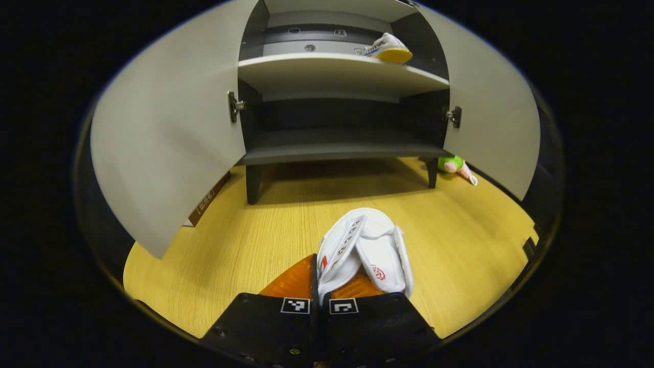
What's the distance to point <387, 84> from the camera position? No need to be exact. Reply in plain English.
=> Point <387, 84> appears at a camera distance of 0.38 m.
Is the gap between the camera and point <269, 126> smaller than 0.9 m?
=> yes
Order point <244, 296> and point <195, 192> by distance to the camera: which is closest? Reply in plain English.
=> Out of point <244, 296> and point <195, 192>, closest to the camera is point <244, 296>.
I'd like the distance from the camera to point <345, 134>. No need to be exact. Reply in plain English.
=> Measured from the camera, point <345, 134> is 0.47 m away.
Quick one: depth of point <401, 79>? No need to be exact. Reply in plain English.
=> The camera sees point <401, 79> at a depth of 0.32 m.
What's the length of the vector from point <345, 134> to point <278, 74>? No need to be exact. Reply in plain English.
=> In the real scene, point <345, 134> and point <278, 74> are separated by 0.28 m, point to point.
So how far away from us is point <278, 74> in this picture? No need to be exact. Reply in plain English.
=> Point <278, 74> appears at a camera distance of 0.30 m.
